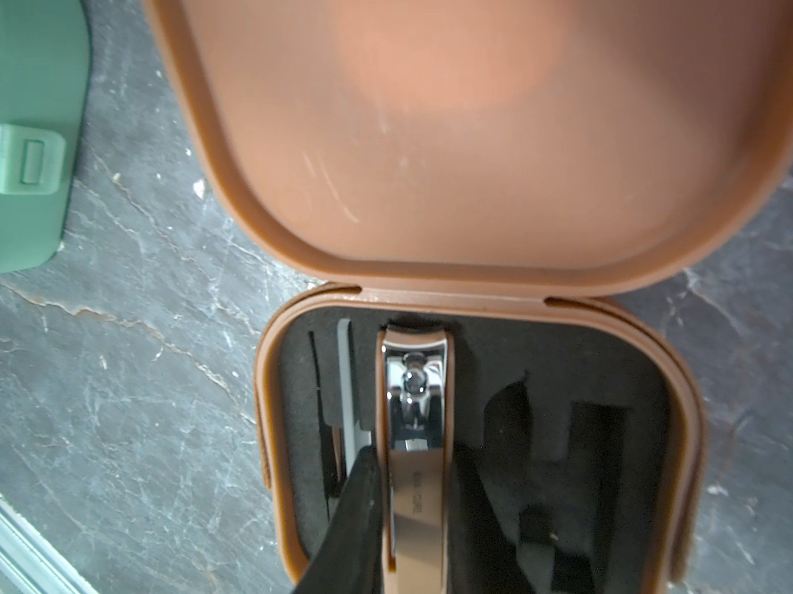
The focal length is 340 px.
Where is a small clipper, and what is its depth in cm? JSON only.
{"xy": [416, 364], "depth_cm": 8.2}
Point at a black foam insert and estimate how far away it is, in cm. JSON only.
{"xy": [562, 400], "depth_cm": 8.6}
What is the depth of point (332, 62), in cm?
6.4
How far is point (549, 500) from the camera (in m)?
0.091
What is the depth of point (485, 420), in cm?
8.9
